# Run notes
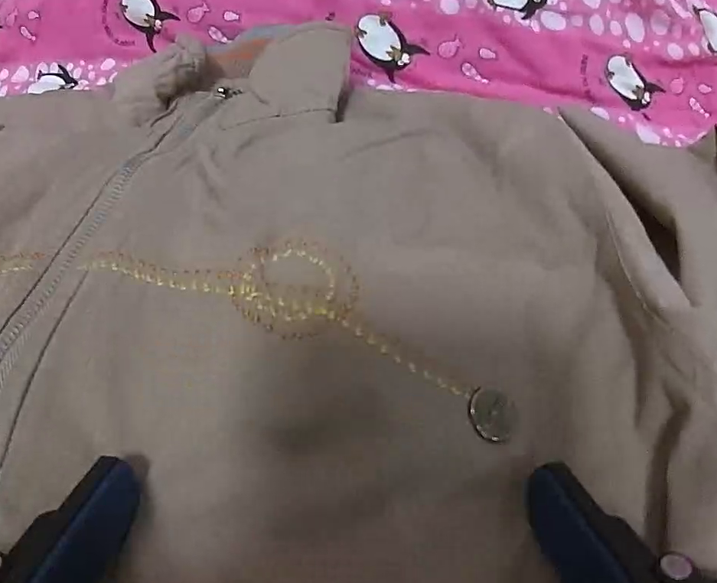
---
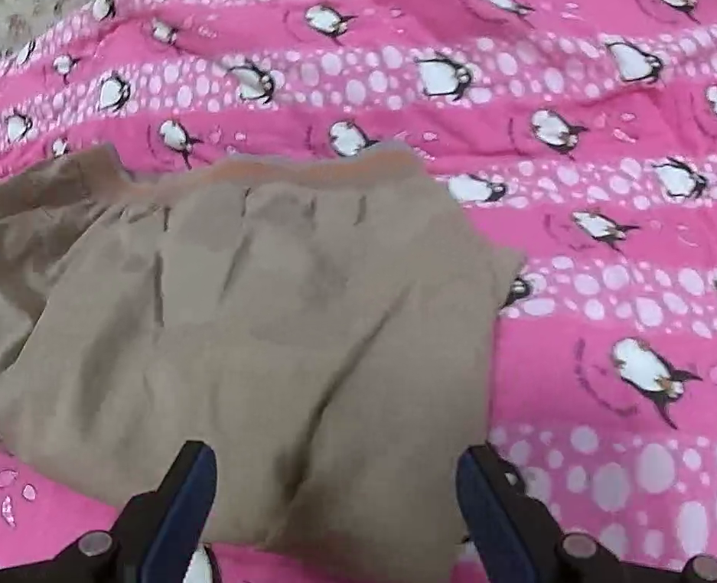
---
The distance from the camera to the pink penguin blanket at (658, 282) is 10.2 in.
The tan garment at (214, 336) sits 8.4 in from the camera.
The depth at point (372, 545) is 6.0 in.
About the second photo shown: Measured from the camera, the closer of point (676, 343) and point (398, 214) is point (676, 343).
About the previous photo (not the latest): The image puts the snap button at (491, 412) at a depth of 4.5 in.
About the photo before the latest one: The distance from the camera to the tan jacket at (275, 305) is 5.2 in.
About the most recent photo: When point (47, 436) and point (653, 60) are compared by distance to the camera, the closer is point (47, 436).
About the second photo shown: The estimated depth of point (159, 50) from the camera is 18.1 in.
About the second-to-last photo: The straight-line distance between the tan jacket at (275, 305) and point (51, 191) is 5.0 in.
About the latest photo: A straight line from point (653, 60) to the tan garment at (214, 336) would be 16.8 in long.
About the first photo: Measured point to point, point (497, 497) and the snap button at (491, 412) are 0.9 in apart.
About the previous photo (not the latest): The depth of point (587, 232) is 6.4 in.
